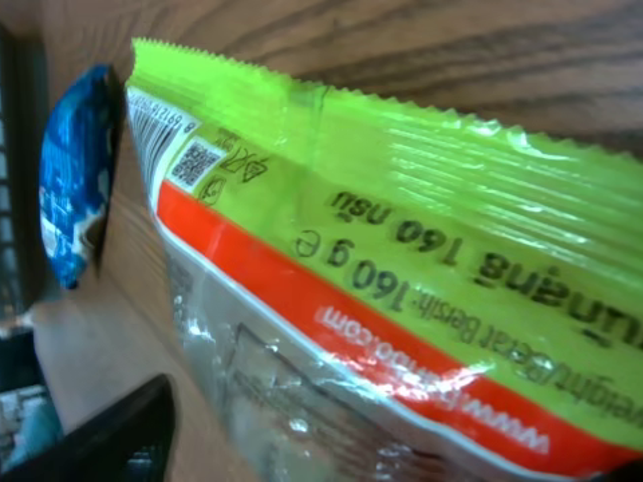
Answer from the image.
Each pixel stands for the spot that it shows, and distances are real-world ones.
Input: Find the distance between the point at (x=434, y=103) and the point at (x=564, y=115). Tell me briefly.
Output: It's about 0.032 m.
Input: I need to know: is the point at (x=172, y=418) nearer the camera than the point at (x=181, y=451) is?
Output: Yes
Input: In this picture, how far from the camera is the point at (x=137, y=405)? Tell me briefly.
Output: 0.079 m, roughly.
